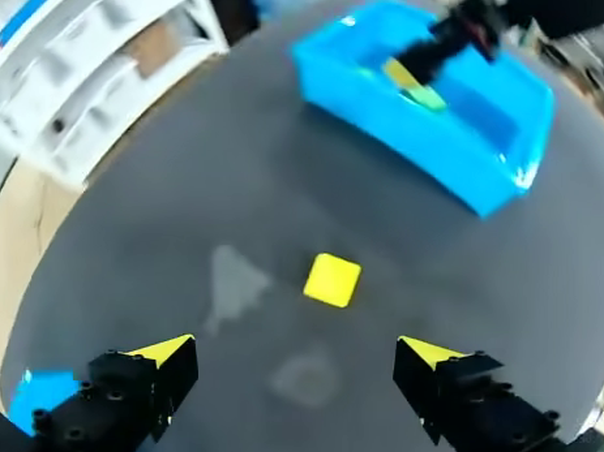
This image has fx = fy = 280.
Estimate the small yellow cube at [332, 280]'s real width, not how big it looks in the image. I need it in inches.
Approximately 1.2 inches.

